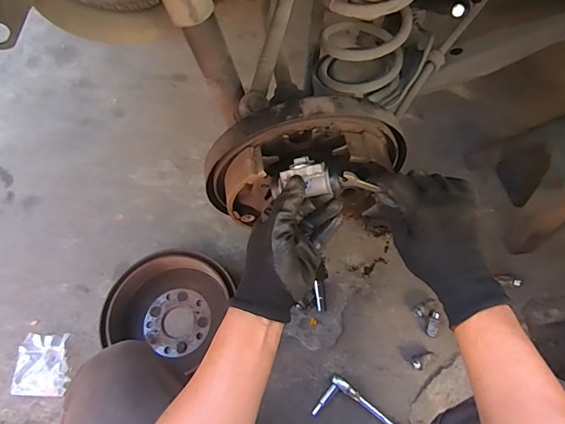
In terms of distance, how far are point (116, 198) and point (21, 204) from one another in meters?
0.240

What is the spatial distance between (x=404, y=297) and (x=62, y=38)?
1.257 meters

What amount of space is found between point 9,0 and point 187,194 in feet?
1.881

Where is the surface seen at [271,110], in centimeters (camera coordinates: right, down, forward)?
(-1.2, -11.4, 47.2)

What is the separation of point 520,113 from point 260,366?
98.3 centimetres

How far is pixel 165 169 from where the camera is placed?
3.493 ft

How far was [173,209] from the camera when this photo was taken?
1.009 metres

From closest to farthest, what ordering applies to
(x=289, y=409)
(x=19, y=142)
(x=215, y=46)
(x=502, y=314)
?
1. (x=502, y=314)
2. (x=215, y=46)
3. (x=289, y=409)
4. (x=19, y=142)

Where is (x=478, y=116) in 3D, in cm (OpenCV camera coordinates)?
(50.0, -24.4, 108.7)

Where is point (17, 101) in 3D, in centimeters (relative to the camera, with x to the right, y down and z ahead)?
(-76.2, -31.7, 120.2)

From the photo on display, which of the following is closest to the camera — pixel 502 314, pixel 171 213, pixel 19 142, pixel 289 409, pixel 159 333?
pixel 502 314

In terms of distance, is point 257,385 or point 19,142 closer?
point 257,385

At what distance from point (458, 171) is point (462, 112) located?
203 millimetres

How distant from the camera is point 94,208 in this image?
100.6cm

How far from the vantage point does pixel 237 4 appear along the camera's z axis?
1259 millimetres

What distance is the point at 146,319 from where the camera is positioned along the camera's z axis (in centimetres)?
86.4

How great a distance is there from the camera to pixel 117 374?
0.525m

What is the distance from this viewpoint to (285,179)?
0.460 m

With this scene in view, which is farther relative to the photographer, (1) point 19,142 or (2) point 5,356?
(1) point 19,142

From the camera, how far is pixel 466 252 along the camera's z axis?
41.3 centimetres

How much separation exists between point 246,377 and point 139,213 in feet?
2.301

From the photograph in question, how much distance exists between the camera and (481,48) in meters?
0.661

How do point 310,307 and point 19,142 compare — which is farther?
point 19,142
